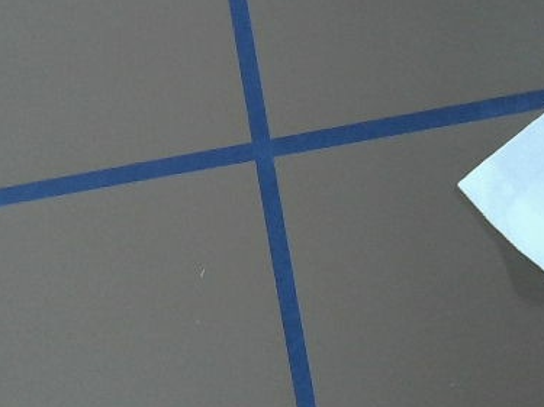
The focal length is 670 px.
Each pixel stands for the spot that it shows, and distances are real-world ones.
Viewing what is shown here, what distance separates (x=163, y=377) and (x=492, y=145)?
0.702ft

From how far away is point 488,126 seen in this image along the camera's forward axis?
366 mm

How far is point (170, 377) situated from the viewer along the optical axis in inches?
14.33

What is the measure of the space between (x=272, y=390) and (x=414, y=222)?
117 mm

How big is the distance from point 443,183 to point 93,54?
0.664 ft

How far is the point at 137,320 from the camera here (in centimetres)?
36.5

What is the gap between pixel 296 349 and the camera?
36.5cm

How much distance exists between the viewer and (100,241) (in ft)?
1.20

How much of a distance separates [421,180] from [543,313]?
9.1 centimetres

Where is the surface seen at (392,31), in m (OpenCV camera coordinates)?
(0.064, -0.093, 0.367)

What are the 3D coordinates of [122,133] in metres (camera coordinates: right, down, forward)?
(-0.082, -0.039, 0.367)

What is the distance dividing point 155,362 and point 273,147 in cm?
13.3

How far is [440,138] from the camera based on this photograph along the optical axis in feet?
1.20

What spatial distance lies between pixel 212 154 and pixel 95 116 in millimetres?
69

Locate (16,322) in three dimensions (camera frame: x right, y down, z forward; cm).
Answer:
(-14.1, 6.6, 36.5)

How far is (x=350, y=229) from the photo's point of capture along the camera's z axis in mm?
365

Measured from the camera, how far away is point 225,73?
0.37m

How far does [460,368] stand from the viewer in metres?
0.36
